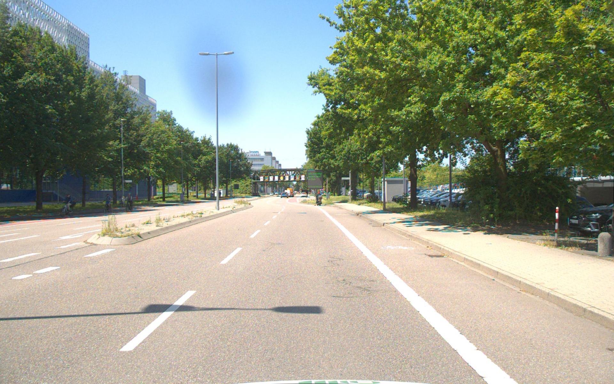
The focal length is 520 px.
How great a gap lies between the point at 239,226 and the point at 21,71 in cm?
2877

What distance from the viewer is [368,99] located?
21.5 m

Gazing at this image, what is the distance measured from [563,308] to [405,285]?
245cm

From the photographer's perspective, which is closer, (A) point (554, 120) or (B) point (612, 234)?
(A) point (554, 120)

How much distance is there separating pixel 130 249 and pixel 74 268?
3236 millimetres

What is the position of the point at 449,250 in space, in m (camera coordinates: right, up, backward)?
(3.50, -1.50, -13.11)

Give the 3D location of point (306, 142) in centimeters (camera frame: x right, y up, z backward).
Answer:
(-82, 636, -7447)

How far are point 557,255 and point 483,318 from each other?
222 inches

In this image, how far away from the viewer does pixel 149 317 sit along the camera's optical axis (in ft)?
20.4

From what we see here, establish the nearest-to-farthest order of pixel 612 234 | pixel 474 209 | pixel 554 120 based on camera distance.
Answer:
1. pixel 554 120
2. pixel 612 234
3. pixel 474 209

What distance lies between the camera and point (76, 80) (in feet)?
162

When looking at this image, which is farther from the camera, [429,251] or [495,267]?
[429,251]

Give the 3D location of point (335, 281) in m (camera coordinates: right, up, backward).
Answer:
(0.41, -1.53, -8.93)

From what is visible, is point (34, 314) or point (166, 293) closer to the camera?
point (34, 314)

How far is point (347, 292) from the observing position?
800 cm

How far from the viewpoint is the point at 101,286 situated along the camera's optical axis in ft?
27.3

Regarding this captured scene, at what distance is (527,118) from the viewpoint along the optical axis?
12644mm

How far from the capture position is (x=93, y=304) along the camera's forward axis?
22.7ft

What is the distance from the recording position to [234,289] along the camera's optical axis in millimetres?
8184

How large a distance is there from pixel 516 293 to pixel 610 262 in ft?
10.4

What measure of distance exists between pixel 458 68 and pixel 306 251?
8482 mm

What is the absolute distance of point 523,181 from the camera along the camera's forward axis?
20899mm

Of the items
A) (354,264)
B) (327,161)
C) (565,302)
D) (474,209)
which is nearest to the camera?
(565,302)
